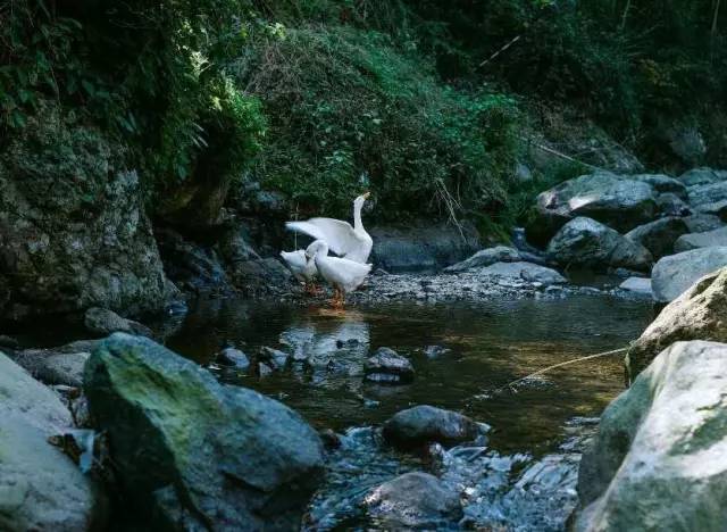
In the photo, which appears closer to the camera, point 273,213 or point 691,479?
point 691,479

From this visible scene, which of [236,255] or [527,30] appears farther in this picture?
[527,30]

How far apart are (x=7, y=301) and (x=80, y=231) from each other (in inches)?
29.5

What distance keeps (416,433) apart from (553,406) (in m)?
1.12

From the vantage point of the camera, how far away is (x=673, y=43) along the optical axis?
24.8 m

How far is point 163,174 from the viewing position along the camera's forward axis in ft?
26.3

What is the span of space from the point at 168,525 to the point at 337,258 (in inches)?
230

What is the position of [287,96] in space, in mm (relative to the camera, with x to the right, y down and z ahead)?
(-1076, -2418, 12719)

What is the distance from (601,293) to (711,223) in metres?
5.70

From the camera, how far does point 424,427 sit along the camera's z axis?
457 centimetres

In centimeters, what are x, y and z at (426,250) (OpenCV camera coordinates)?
(89, -22, 1260)

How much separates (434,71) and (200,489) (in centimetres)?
1481

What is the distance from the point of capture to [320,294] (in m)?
9.52

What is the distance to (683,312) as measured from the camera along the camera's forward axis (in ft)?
16.0

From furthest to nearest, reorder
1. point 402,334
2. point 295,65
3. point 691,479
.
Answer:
1. point 295,65
2. point 402,334
3. point 691,479

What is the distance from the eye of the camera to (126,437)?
3.40 metres

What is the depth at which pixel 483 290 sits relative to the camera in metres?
10.2

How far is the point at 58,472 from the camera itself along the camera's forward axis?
332cm

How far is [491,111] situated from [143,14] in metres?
8.44

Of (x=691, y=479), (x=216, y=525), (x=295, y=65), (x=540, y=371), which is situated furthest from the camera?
(x=295, y=65)

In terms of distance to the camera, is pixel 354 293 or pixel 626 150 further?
pixel 626 150

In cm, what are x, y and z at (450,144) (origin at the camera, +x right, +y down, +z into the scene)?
(131, -182, 1342)

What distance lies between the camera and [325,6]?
15008 mm
